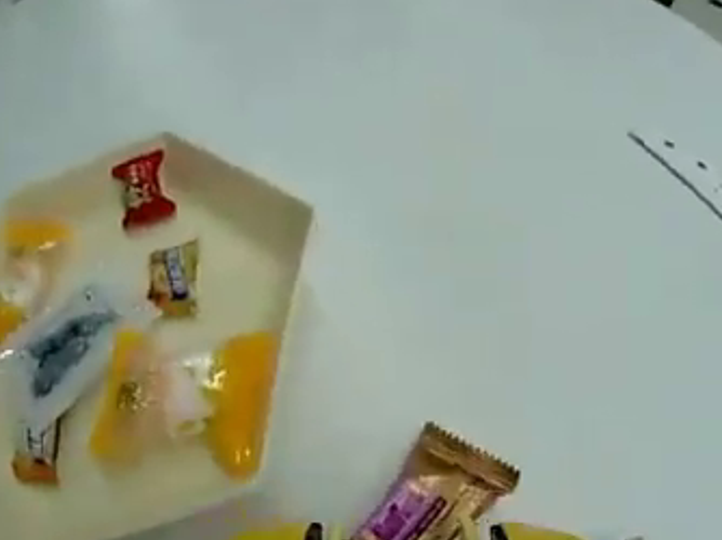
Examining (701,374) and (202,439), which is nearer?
(202,439)

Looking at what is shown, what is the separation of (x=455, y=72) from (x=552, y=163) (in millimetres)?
124

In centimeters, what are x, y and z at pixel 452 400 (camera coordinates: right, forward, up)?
(3.7, 17.9, -5.3)

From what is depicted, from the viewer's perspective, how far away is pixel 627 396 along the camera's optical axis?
17.9cm

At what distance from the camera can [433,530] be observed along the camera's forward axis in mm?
121

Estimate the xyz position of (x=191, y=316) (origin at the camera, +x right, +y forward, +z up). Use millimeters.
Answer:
(-76, 193, -19)

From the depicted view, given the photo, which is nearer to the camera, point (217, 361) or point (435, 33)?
point (217, 361)

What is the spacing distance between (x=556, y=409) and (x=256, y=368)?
0.412ft

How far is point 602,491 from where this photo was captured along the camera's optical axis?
15.2cm

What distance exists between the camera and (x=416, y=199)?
0.249 metres

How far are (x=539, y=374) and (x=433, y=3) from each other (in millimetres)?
443

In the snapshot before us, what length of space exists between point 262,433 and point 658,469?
168mm

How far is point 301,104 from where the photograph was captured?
1.006 feet

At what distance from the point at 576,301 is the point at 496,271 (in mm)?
44

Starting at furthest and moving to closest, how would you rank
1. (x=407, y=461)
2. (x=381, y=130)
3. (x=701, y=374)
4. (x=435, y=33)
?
1. (x=435, y=33)
2. (x=381, y=130)
3. (x=701, y=374)
4. (x=407, y=461)

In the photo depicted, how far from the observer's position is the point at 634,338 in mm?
198

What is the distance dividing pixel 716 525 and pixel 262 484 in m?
0.204

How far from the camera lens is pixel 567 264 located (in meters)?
0.225

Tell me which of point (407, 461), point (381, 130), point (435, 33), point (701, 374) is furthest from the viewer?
point (435, 33)

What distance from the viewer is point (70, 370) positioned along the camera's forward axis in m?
0.163

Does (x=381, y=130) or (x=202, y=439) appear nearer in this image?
(x=202, y=439)

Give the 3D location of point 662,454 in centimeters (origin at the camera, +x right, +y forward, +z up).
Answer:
(13.5, 16.0, -8.1)

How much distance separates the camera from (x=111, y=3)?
0.507 metres
